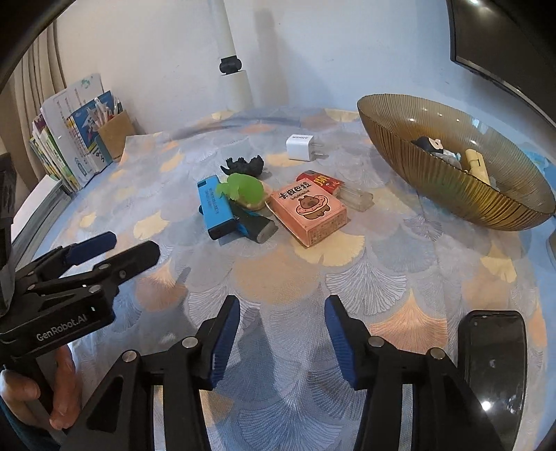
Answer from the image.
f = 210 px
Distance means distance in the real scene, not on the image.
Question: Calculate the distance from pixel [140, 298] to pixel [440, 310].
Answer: It's about 22.9cm.

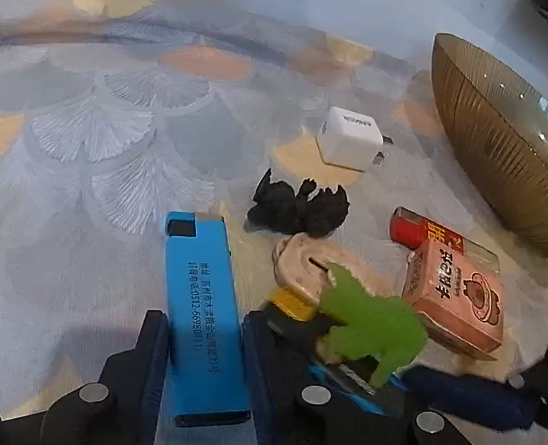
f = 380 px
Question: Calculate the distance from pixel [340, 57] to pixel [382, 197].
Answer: It's about 13.6cm.

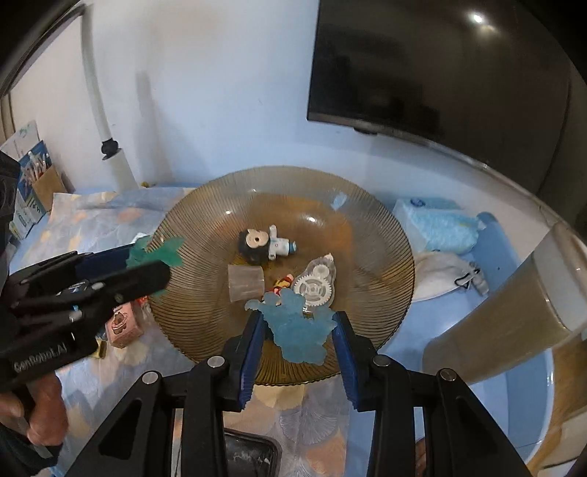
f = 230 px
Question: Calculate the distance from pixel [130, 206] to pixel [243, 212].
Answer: It's about 22.0cm.

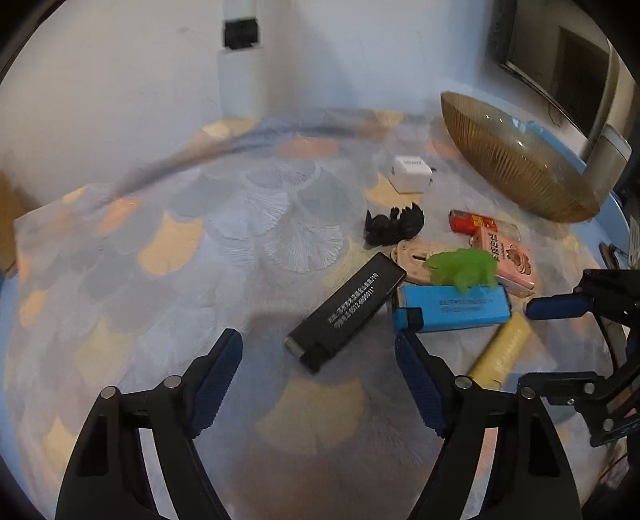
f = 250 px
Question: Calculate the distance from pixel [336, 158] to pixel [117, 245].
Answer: It's about 20.0cm.

